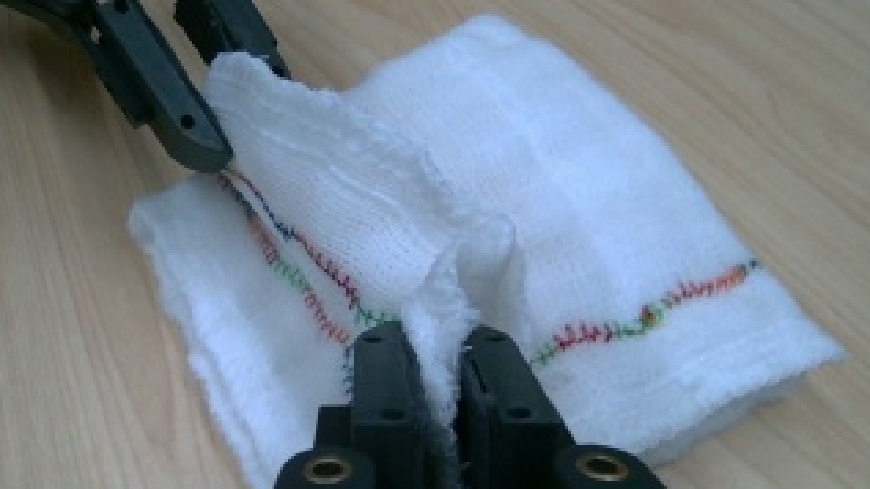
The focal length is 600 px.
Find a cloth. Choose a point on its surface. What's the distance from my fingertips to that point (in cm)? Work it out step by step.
Where the fingertips would meet: at (427, 364), depth: about 11.2 cm
Cloth: at (566, 207), depth: about 14.2 cm
Forward = object depth - fingertip depth = 14.2 - 11.2 = 3.0 cm
Right of the fingertips: about 3.6 cm
Down from the fingertips: about -3.6 cm
Straight-line distance = sqrt(forward^2 + right^2 + down^2) = sqrt(3.0^2 + 3.6^2 + (-3.6)^2) = 5.9 cm
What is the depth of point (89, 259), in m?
0.178
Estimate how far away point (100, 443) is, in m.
0.147
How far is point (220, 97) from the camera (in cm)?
14.2
